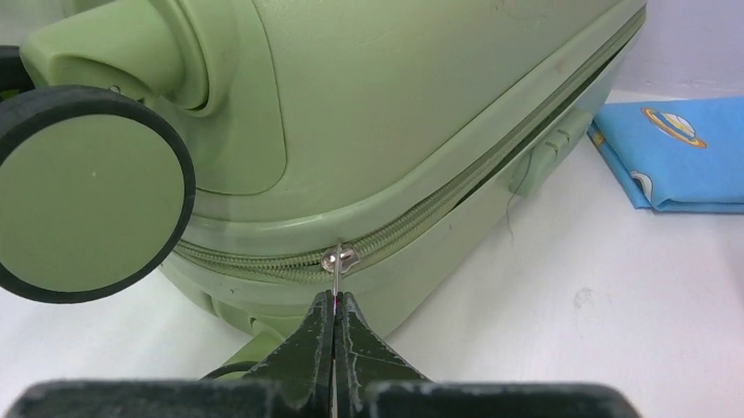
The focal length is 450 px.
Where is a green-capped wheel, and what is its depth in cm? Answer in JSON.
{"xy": [72, 178], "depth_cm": 10.5}
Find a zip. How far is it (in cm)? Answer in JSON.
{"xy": [373, 247], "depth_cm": 17.9}
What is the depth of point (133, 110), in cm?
10.8
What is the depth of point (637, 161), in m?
0.356
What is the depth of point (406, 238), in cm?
19.2
